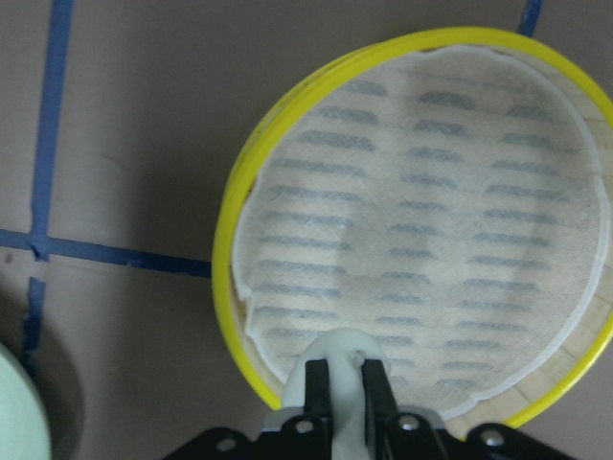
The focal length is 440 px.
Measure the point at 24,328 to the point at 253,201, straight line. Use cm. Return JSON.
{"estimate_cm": 16}
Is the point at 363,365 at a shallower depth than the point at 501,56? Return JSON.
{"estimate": true}
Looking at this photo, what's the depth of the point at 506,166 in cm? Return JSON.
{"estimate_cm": 24}
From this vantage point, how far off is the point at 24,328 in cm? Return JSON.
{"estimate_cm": 26}
